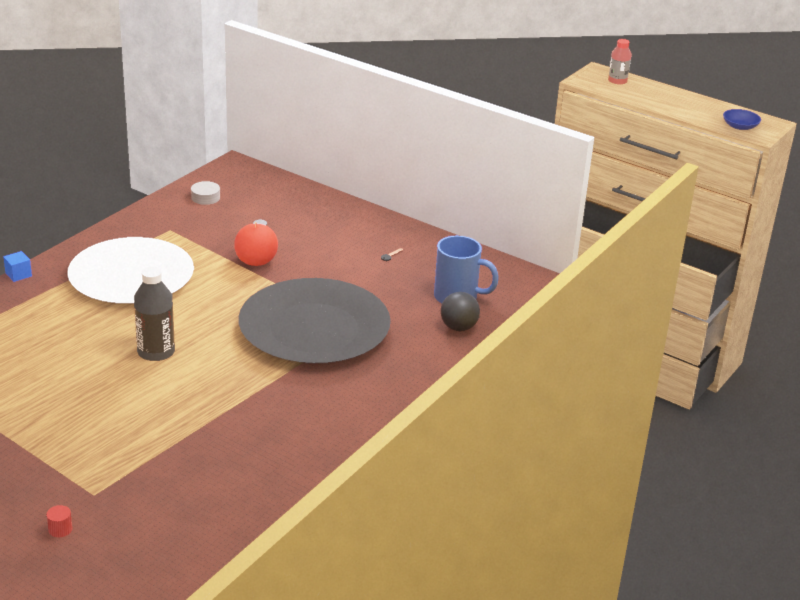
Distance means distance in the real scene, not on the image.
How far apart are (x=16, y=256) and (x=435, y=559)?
0.944 metres

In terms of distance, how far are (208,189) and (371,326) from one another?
522 mm

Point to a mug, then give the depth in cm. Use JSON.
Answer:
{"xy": [460, 268], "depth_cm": 225.5}

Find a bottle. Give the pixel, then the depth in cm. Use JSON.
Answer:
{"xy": [154, 317], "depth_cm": 208.1}

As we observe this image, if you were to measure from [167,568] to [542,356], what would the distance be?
575 millimetres

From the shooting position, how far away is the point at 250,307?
2231 mm

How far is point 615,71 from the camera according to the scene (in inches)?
141.42

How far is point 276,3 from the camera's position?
5520 mm

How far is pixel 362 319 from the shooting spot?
7.341 ft

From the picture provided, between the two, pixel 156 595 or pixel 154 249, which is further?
pixel 154 249

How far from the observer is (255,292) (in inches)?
90.67

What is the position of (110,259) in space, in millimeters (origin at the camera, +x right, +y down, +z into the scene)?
(-498, -70, 2359)

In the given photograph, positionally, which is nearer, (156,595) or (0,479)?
(156,595)

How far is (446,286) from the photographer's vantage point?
7.480 ft

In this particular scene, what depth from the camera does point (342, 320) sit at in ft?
7.344

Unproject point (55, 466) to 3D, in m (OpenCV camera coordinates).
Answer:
(-0.479, 0.232, 1.907)

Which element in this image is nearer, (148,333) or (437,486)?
(437,486)

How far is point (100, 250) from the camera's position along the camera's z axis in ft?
7.767

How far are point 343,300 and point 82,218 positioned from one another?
7.487 ft
